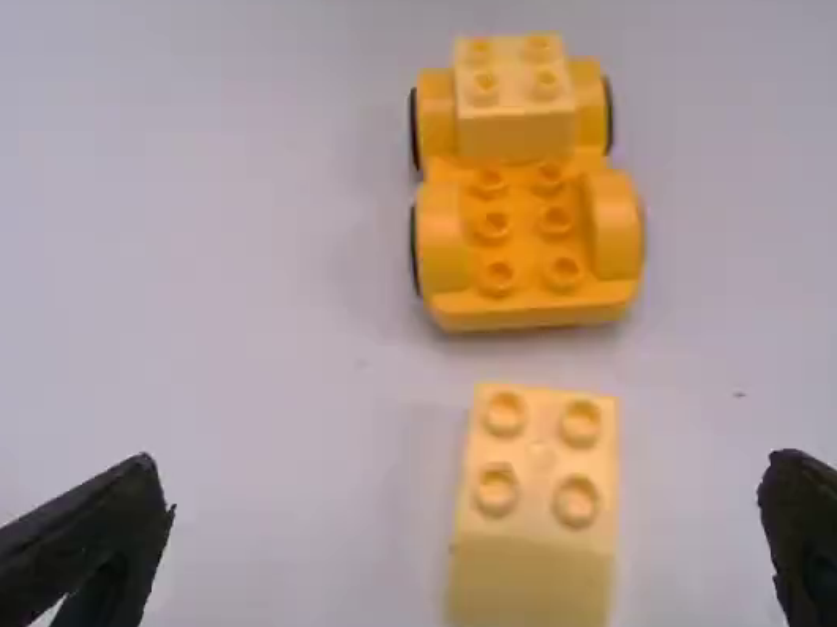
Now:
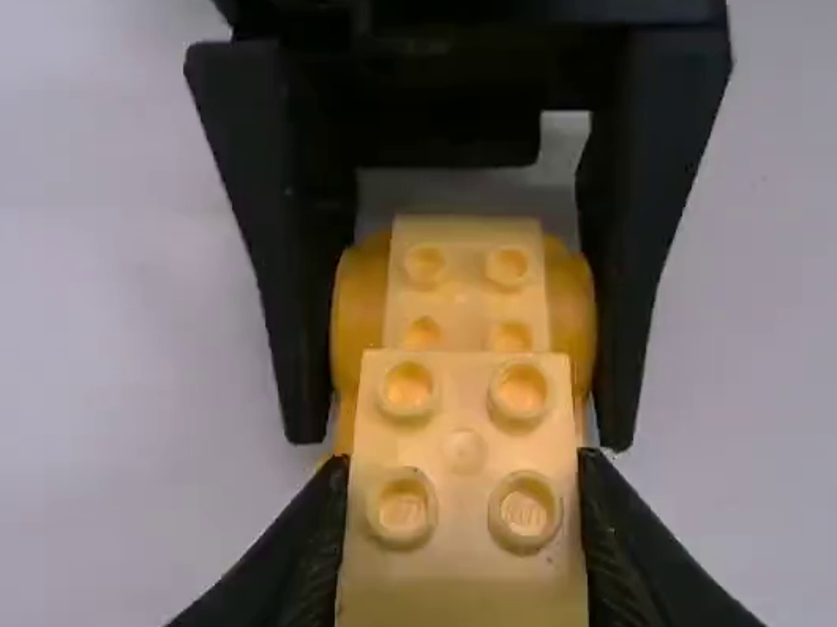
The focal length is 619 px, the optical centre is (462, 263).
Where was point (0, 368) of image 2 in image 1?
[196, 215]
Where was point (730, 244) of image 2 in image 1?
[741, 76]
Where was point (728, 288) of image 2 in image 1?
[744, 105]
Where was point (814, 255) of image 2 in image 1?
[811, 76]
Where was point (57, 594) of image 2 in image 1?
[273, 340]
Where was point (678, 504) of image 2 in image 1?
[726, 243]
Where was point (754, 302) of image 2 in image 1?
[766, 112]
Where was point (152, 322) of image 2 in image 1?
[300, 175]
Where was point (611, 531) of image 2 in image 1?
on the gripper
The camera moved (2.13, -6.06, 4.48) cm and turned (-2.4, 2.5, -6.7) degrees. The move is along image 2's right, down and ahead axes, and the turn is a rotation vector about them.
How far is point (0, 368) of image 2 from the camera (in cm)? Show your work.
Match in image 1: (196, 215)
Lens distortion: small
Corrected for the turn = (196, 215) rotated by (2.4, -2.5, 6.7) degrees = (171, 154)
Disparity in y = 154 − 368 = -214 px
Pixels from centre = 154 − 263 = -109 px
Depth = (focal length × move down − pixels from centre × move ahead) / disparity = (619 × (-6.06) − (-109) × 4.48) / (-214) = (-3751.14 − (-488.32)) / (-214) = -3262.82 / (-214) = 15.2 cm
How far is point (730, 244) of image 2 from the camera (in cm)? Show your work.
Match in image 1: (741, 76)
Lens distortion: small
Corrected for the turn = (741, 76) rotated by (2.4, -2.5, 6.7) degrees = (733, 84)
Disparity in y = 84 − 244 = -160 px
Pixels from centre = 84 − 263 = -179 px
Depth = (focal length × move down − pixels from centre × move ahead) / disparity = (619 × (-6.06) − (-179) × 4.48) / (-160) = (-3751.14 − (-801.92)) / (-160) = -2949.22 / (-160) = 18.4 cm
